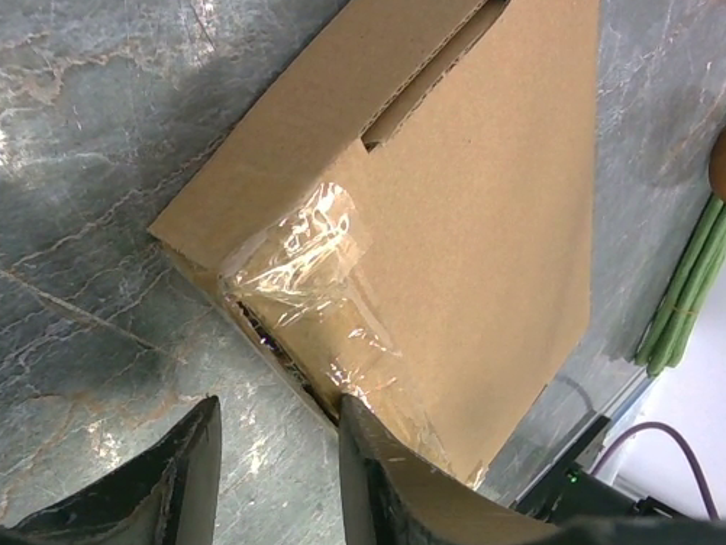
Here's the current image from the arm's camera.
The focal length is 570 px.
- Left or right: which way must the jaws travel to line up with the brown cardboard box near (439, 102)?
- Right
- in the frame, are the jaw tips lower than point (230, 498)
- No
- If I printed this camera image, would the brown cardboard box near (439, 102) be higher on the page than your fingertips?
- Yes
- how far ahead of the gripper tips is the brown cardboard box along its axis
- 0.034 metres
